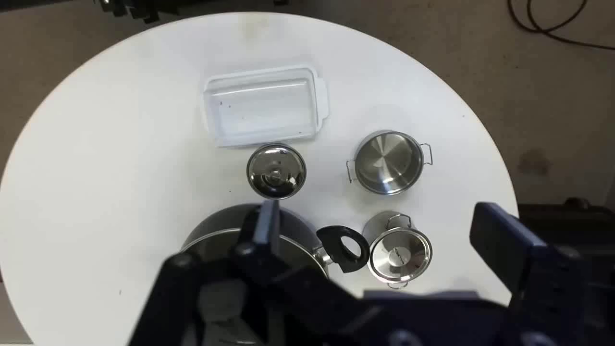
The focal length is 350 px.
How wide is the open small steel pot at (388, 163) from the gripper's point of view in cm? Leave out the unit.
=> 10.3
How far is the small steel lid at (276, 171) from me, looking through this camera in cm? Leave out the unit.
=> 55.0
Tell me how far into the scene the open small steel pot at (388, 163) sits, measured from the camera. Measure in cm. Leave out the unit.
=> 53.8
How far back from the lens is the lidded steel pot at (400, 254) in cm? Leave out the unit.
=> 54.1
